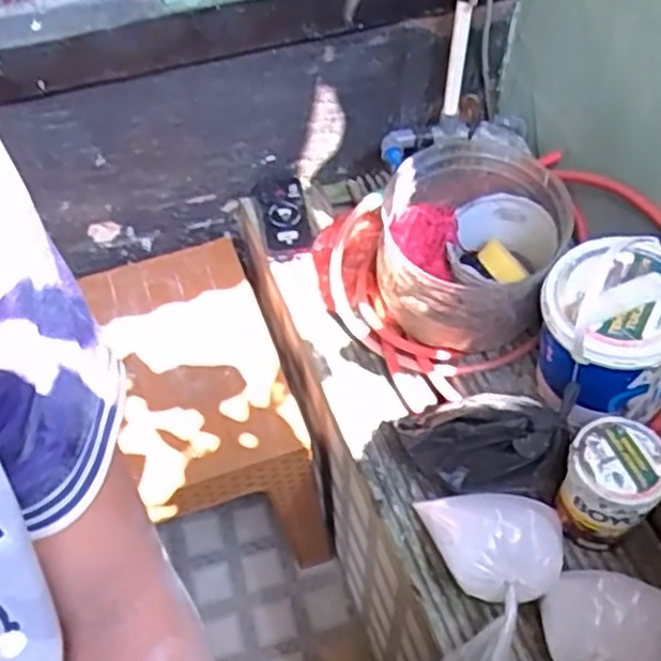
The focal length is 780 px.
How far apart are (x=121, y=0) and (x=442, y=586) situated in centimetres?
84.4

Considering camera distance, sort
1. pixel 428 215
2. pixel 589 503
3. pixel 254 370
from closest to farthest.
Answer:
pixel 589 503
pixel 428 215
pixel 254 370

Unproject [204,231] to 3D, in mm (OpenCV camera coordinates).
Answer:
(-222, -175, 1369)

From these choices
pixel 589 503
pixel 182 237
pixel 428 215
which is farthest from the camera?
pixel 182 237

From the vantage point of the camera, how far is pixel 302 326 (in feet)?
3.87

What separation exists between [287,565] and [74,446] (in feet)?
4.17

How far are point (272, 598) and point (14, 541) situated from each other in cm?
127.4

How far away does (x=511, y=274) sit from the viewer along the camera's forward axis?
40.05 inches

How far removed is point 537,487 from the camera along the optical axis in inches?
38.05

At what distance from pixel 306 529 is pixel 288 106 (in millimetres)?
747

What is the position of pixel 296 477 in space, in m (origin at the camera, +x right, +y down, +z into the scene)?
(-0.053, 0.229, 1.215)

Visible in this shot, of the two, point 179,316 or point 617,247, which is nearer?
point 617,247

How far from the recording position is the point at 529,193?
1.07m

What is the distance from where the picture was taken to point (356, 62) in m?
1.20

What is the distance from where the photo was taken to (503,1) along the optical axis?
46.55 inches

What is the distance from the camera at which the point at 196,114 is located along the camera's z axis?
3.817ft

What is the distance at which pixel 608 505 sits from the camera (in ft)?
2.88

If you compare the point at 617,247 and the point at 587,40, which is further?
the point at 587,40

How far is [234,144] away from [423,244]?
14.73 inches

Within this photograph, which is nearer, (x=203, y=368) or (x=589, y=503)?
(x=589, y=503)

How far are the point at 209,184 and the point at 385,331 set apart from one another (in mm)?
399

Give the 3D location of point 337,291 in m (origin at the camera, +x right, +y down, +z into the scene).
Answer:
(0.010, -0.059, 1.186)

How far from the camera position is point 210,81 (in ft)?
3.66
